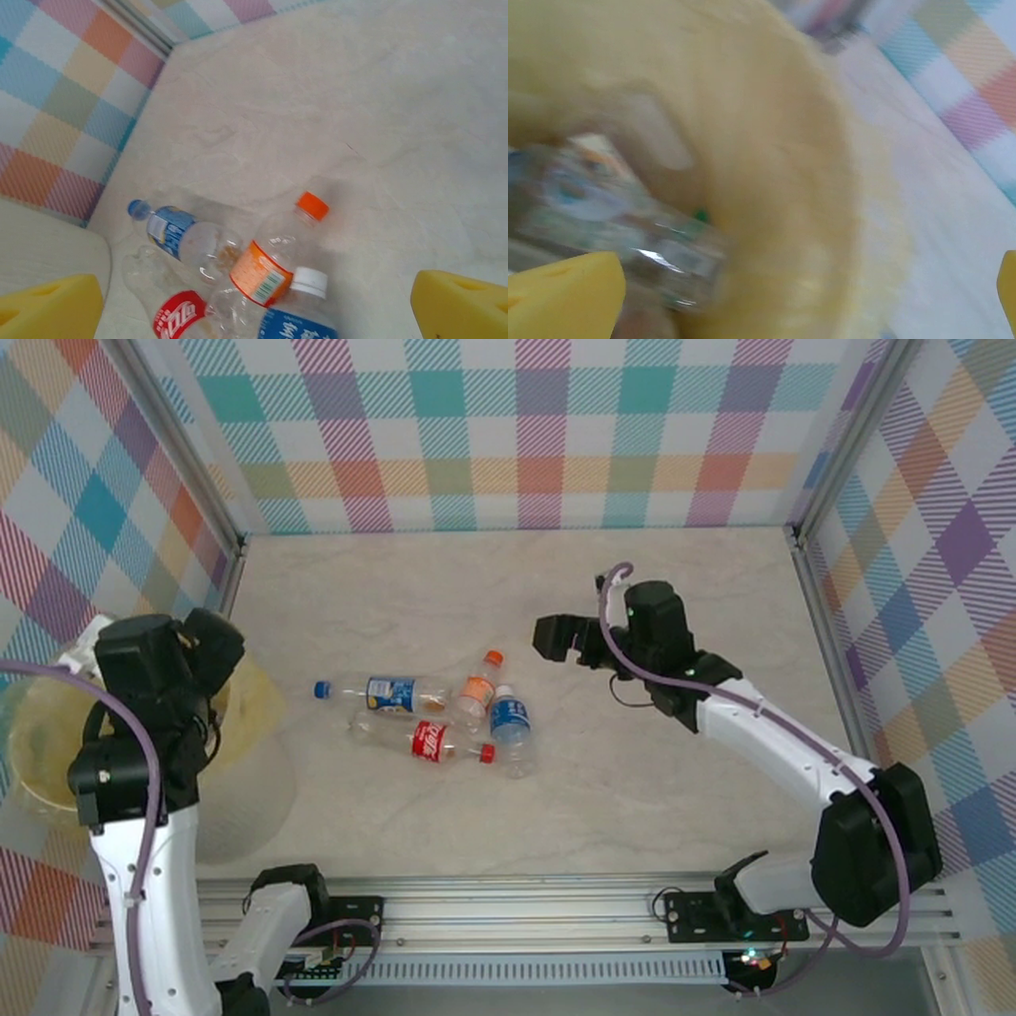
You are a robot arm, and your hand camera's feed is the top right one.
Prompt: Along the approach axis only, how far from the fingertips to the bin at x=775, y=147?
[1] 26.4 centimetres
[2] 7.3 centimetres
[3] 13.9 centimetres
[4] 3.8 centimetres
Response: [3]

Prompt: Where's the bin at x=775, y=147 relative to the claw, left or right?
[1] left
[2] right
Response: [1]

